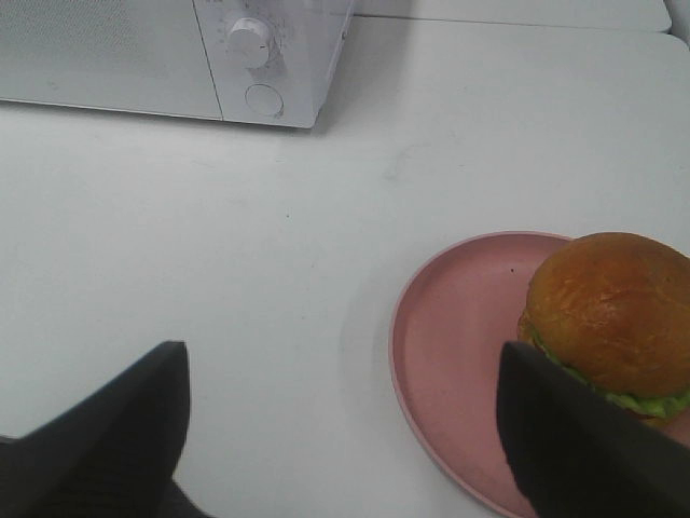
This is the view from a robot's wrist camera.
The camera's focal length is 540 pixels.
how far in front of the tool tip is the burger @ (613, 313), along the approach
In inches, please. 6.0in
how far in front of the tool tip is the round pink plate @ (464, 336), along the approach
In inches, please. 9.4in
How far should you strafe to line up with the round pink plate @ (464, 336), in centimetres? 9.2cm right
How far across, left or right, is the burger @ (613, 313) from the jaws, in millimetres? 147mm right
